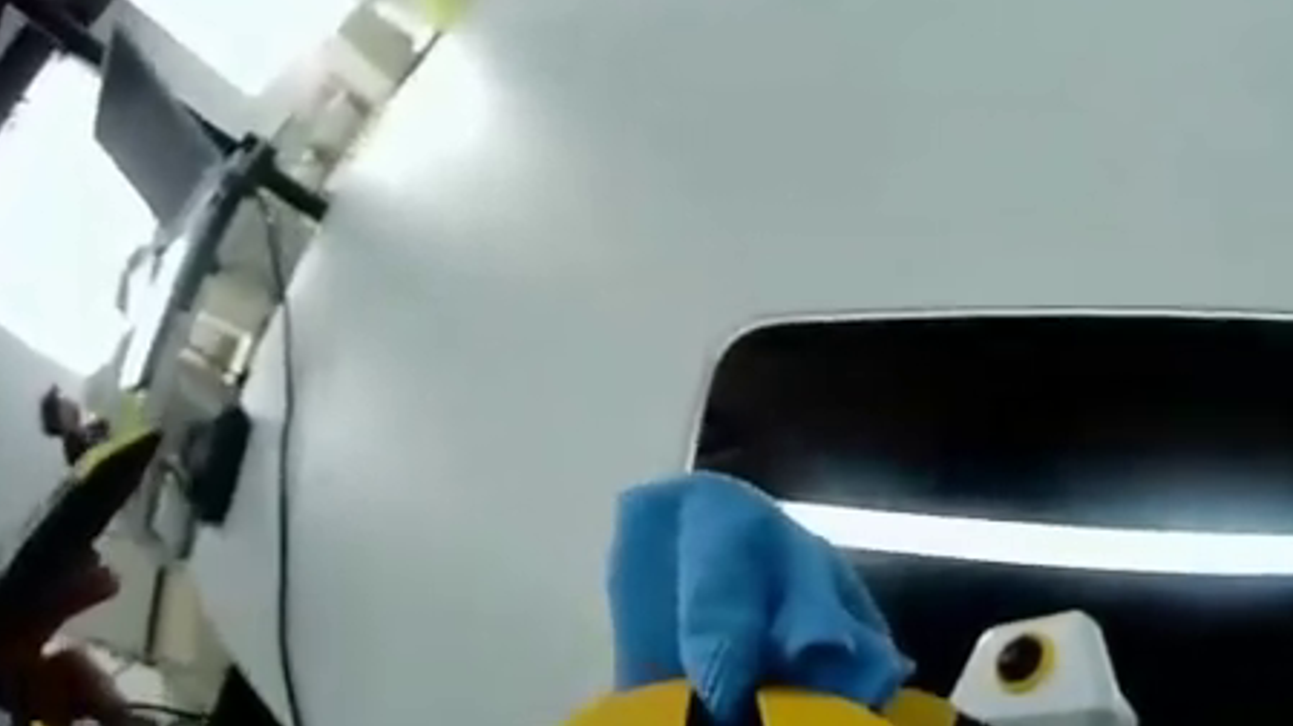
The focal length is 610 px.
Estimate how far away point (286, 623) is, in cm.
25.8
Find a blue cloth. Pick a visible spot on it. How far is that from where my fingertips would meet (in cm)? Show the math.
Where the fingertips would meet: at (746, 659), depth ≈ 12.8 cm
Blue cloth: at (735, 600), depth ≈ 10.8 cm
Forward = object depth - fingertip depth = 10.8 - 12.8 = -2.0 cm
Right of the fingertips ≈ -0.4 cm
Down from the fingertips ≈ -2.1 cm
Distance = √(forward² + right² + down²) = √((-2.0)² + (-0.4)² + (-2.1)²) = 2.9 cm
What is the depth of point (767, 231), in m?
0.188
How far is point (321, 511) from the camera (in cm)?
27.3
